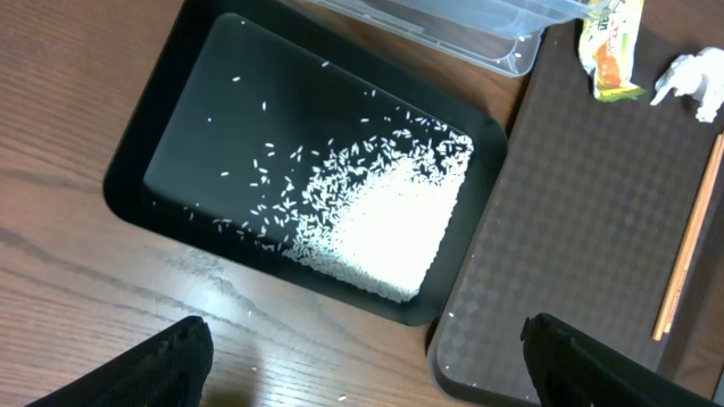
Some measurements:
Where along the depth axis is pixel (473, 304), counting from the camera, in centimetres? 35.6 cm
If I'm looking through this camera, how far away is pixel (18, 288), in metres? 0.279 m
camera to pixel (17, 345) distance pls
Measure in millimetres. 282 mm
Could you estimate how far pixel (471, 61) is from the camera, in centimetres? 34.3 cm
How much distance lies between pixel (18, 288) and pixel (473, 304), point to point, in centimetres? 37.7 cm
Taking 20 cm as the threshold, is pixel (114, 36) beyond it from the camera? Yes
